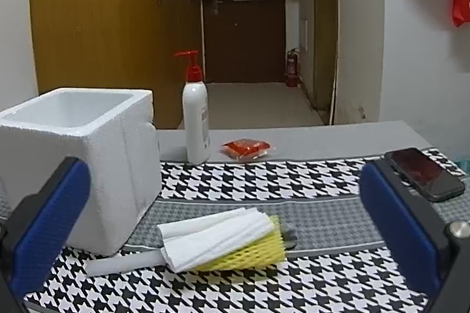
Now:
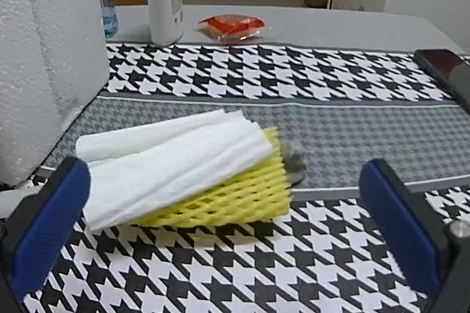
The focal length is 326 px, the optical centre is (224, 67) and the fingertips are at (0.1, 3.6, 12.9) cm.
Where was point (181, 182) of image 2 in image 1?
[225, 245]
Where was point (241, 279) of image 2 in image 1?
[259, 297]
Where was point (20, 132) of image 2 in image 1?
[118, 223]
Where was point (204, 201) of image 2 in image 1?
[237, 255]
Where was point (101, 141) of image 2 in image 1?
[173, 227]
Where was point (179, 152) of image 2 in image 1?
[221, 231]
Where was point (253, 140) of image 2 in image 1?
[264, 222]
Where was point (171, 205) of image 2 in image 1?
[219, 257]
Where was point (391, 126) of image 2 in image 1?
[358, 210]
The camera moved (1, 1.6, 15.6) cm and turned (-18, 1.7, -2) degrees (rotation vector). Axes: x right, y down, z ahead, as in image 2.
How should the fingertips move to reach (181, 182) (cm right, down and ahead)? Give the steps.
In image 1: (225, 245)
Lens distortion: too large to triangulate
Estimated depth ~ 15.9 cm
Right of the camera ~ -2.2 cm
Down from the camera ~ 5.9 cm
From the fingertips = (right, down, depth) - fingertips = (-2.2, 5.9, 15.9) - (0.1, 3.6, 12.9) = (-2.3, 2.3, 3.0) cm
Between the fingers? no
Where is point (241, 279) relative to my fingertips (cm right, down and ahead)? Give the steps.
In image 1: (259, 297)
Lens distortion: too large to triangulate
Estimated depth ~ 14.8 cm
Right of the camera ~ 0.9 cm
Down from the camera ~ 11.4 cm
From the fingertips = (right, down, depth) - fingertips = (0.9, 11.4, 14.8) - (0.1, 3.6, 12.9) = (0.8, 7.8, 1.9) cm
Between the fingers? no
